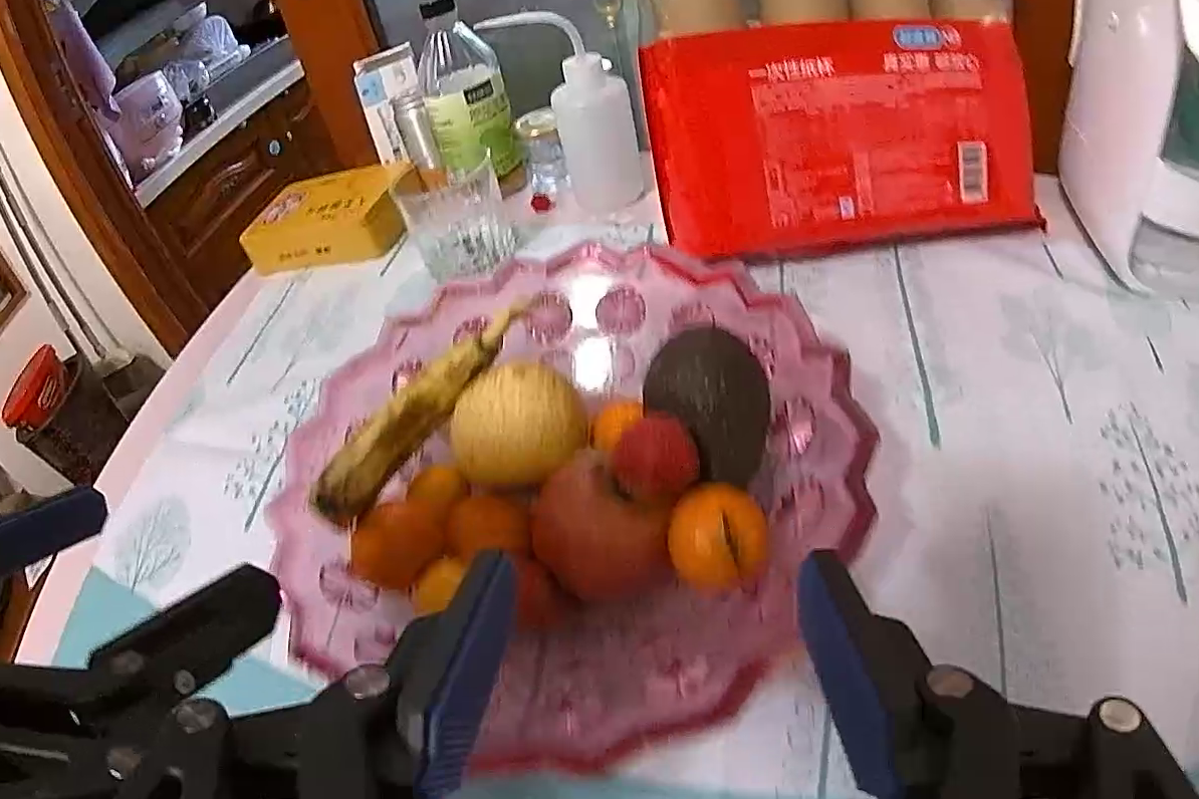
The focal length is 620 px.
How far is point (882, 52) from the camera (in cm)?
32.6
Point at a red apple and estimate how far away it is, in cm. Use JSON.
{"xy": [598, 529], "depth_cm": 24.0}
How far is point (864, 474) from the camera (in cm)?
22.5
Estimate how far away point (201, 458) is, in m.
0.376
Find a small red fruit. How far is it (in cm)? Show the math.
Pixel: (655, 457)
Endpoints: (624, 492), (687, 429)
Span in the image = √((687 − 624)² + (492 − 429)²) = 89 px
Real span ≈ 3.5 cm
Depth = focal length × real span / span in the image = 620 × 3.5 / 89 = 24.4 cm
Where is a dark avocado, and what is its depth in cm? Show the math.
Pixel: (709, 391)
Endpoints: (668, 339), (763, 460)
Span in the image = √((763 − 668)² + (460 − 339)²) = 154 px
Real span ≈ 6.7 cm
Depth = focal length × real span / span in the image = 620 × 6.7 / 154 = 27.0 cm
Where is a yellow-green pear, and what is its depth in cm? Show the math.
Pixel: (518, 422)
Endpoints: (459, 471), (569, 380)
Span in the image = √((569 − 459)² + (471 − 380)²) = 143 px
Real span ≈ 6.8 cm
Depth = focal length × real span / span in the image = 620 × 6.8 / 143 = 29.5 cm
